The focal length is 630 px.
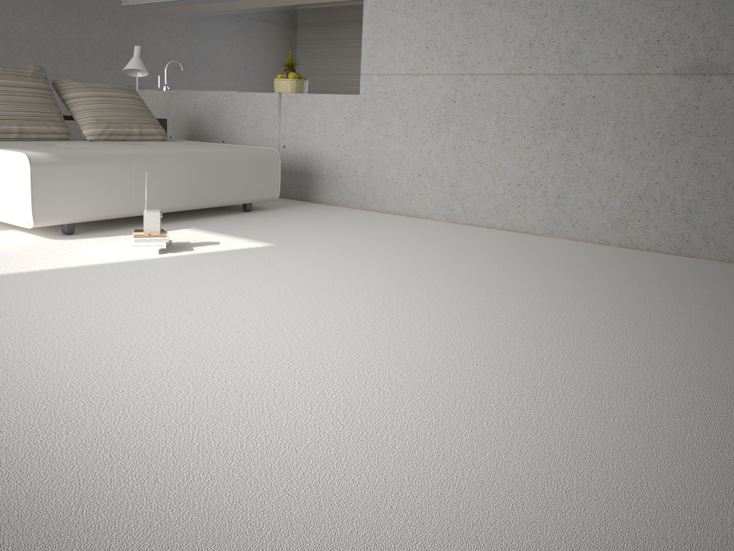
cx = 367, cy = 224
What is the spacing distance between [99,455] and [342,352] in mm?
910

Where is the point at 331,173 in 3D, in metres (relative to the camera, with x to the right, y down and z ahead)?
(-0.33, -0.48, 5.86)

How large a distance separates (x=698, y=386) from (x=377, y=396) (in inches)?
41.9

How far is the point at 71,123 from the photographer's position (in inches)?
314

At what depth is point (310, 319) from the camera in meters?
2.55

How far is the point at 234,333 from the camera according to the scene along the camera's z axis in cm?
235

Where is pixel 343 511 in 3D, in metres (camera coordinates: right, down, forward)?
(-0.05, 0.60, 1.32)

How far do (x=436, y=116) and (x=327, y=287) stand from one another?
8.37 ft

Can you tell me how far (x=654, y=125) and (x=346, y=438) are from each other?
3.51 m

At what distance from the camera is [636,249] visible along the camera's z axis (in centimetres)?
440

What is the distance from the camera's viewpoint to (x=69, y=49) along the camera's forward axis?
7.83 m

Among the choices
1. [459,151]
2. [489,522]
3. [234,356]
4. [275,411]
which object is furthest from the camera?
[459,151]

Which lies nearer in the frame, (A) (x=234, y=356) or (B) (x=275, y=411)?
(B) (x=275, y=411)

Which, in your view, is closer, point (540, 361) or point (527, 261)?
point (540, 361)

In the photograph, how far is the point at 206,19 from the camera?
949 centimetres

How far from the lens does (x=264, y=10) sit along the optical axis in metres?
7.16

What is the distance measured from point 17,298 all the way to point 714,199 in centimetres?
401

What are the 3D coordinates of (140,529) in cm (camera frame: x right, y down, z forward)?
(-44, 59, 123)

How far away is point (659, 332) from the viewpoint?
8.52ft

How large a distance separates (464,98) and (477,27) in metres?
0.54

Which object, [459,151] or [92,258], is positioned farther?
[459,151]

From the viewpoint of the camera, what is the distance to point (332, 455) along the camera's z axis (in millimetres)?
1535

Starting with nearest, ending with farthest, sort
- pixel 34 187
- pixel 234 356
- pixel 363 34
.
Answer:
pixel 234 356, pixel 34 187, pixel 363 34
